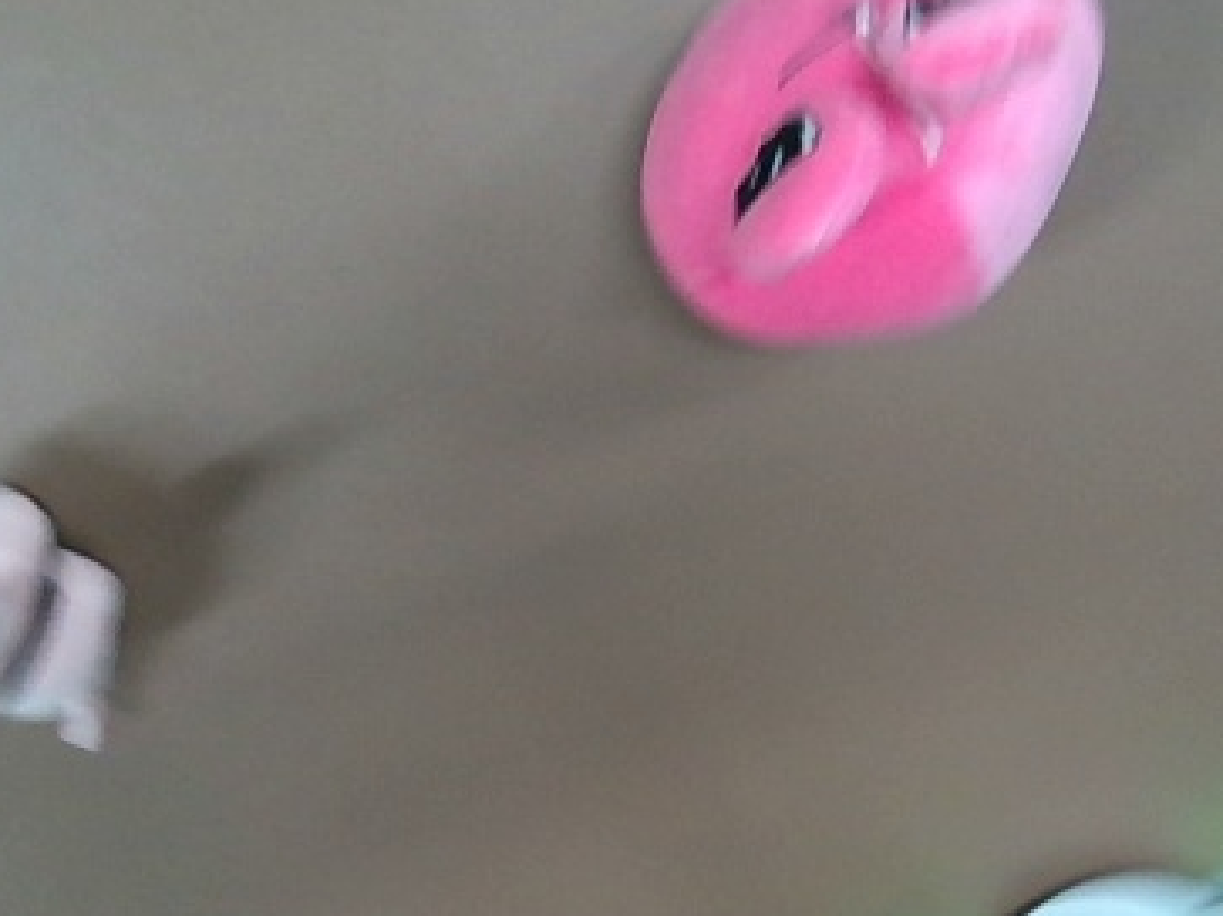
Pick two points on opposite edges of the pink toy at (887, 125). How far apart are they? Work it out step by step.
Physical size ≈ 15.2 cm
Opposite edges: (699, 31), (1049, 206)
Size in the image = √((1049 - 699)² + (206 - 31)²) = 391 px
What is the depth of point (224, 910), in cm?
81.4
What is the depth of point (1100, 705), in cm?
70.7
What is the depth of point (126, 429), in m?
0.67
